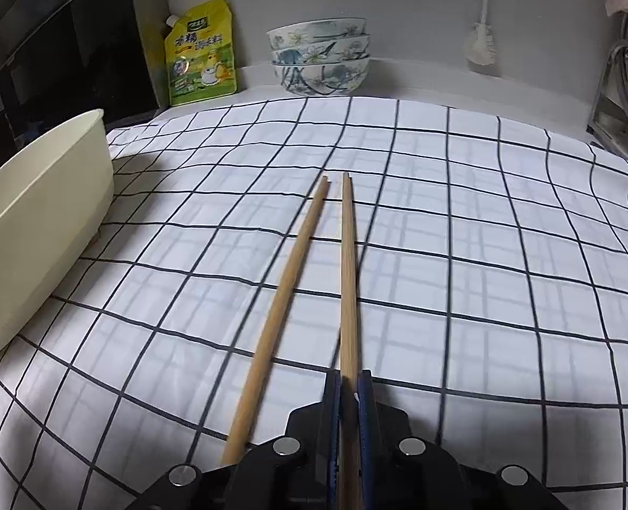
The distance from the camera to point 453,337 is 133 millimeters.
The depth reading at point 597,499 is 65 millimeters.
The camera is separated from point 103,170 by 223 millimeters.
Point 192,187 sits 250 millimeters from the camera.
